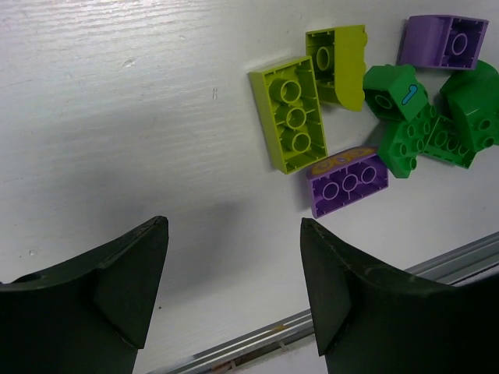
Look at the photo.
If the gripper visits the purple lego near (440,42) and then comes home, is the homeward part of the trip rightward as seen from the wrist camera?
Options: yes | no
no
Suppose a camera move to centre the purple lego near (440,42) is too large. Which side of centre will the purple lego near (440,42) end up on, left or right?
Options: right | left
left
